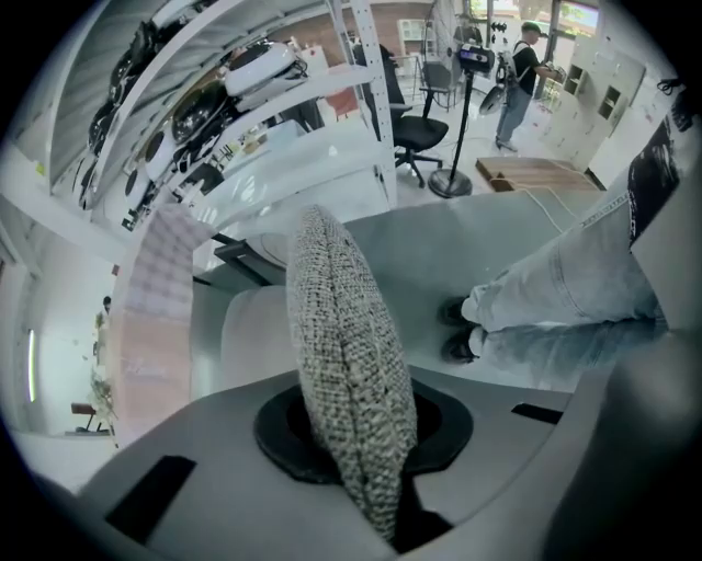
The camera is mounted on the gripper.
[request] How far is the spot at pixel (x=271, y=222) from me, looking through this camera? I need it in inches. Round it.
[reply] 55 in
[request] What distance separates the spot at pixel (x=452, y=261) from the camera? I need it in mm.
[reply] 800 mm
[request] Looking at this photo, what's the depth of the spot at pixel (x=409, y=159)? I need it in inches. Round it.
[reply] 52 in
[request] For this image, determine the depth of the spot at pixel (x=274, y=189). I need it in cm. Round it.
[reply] 75 cm
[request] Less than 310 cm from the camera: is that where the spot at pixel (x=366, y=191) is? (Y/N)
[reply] Y
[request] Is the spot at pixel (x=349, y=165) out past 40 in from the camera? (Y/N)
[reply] N
